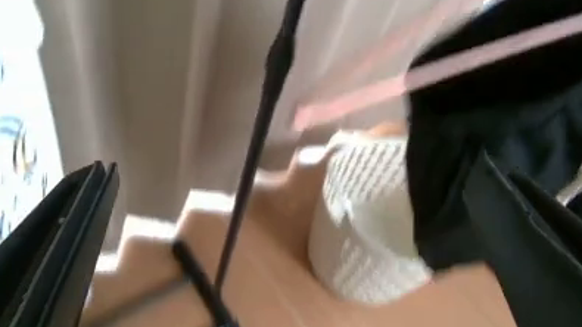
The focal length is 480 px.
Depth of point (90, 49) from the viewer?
69.8 cm, roughly.
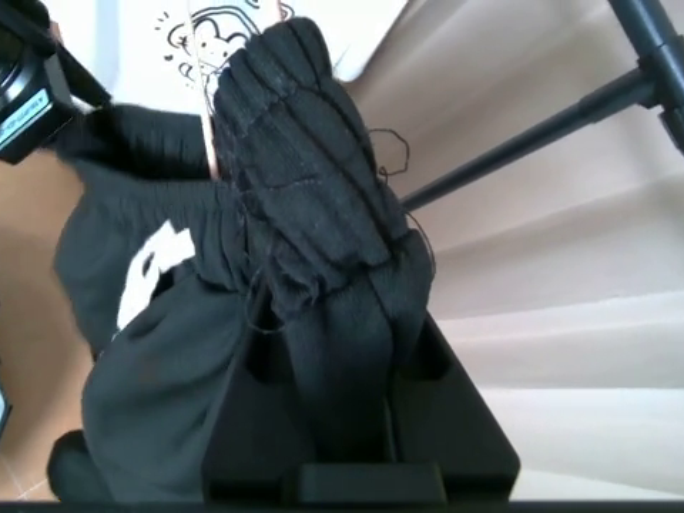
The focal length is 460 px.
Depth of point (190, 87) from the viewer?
76.6 cm, roughly.
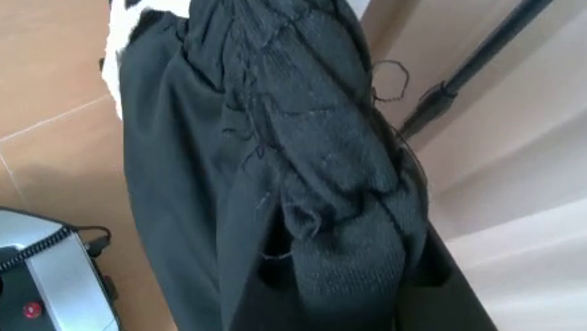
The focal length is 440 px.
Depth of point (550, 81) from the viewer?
66.6 cm, roughly.
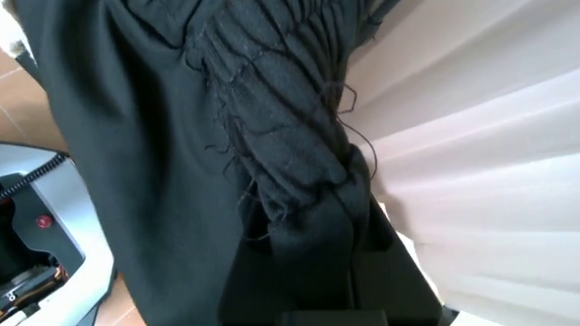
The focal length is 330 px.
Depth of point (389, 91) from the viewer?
94.3 cm, roughly.
